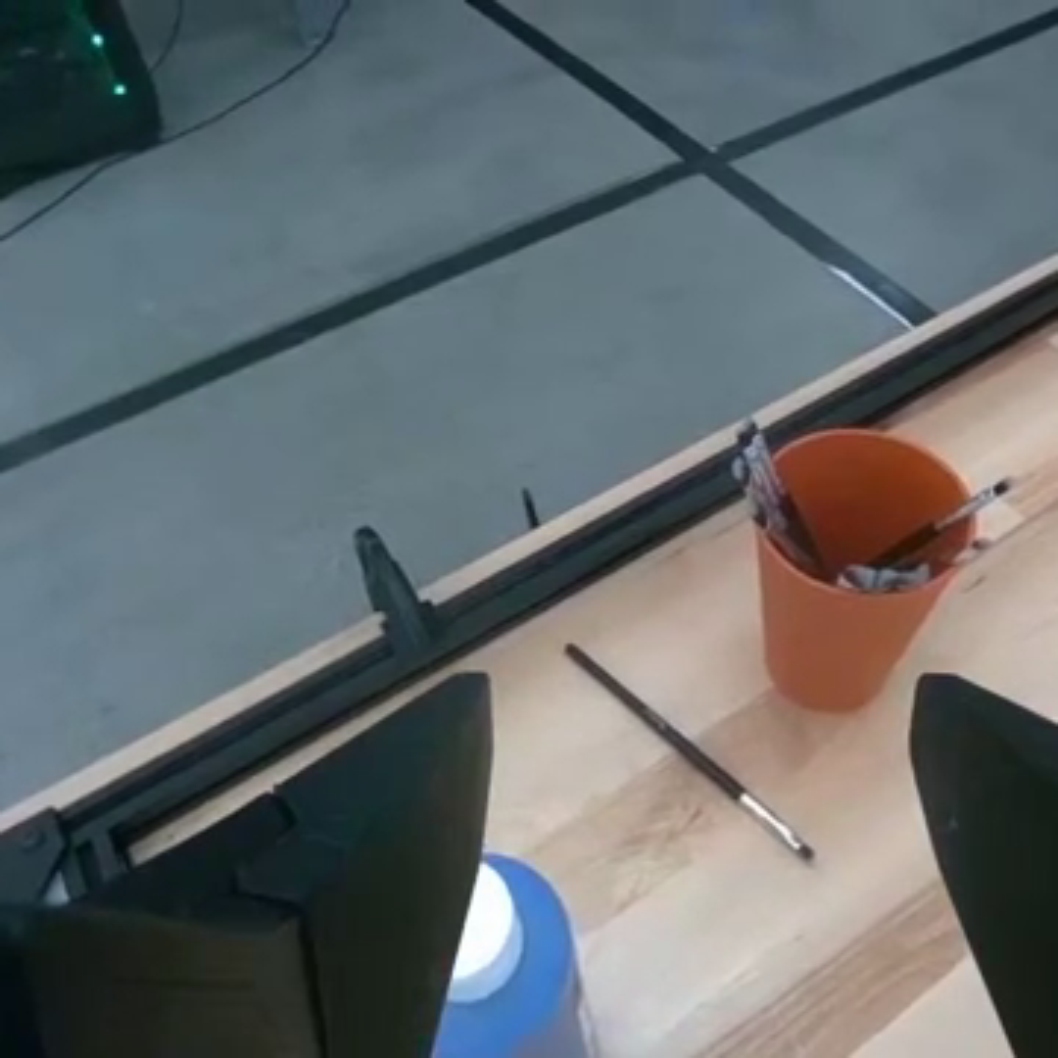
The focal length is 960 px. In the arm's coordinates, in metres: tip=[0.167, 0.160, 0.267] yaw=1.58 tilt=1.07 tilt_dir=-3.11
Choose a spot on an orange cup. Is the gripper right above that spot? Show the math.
Orange cup: at (874, 486)
Going straight down, the gripper lands: below the image
Gap right in the image ≈ 0.077 m
Gap up in the image ≈ 0.212 m
Image right, in the arm's axes = (cos(yaw), sin(yaw)) = (cos(1.58), sin(1.58)) = (-0.009, 1.000)
Image up, in the arm's axes = (-sin(yaw), cos(yaw)) = (-1.000, -0.009)
Move = gap right * image right + gap up * image up = 0.077 * (-0.009, 1.000) + 0.212 * (-1.000, -0.009) = (-0.213, 0.075) m
Goal = tip + move = (0.167, 0.160) + (-0.213, 0.075) = (-0.046, 0.235) m
Distance to move = sqrt((-0.213)^2 + 0.075^2) = 0.226 m
Lined up (within 0.02 m)? 0.226 >= 0.02, so no
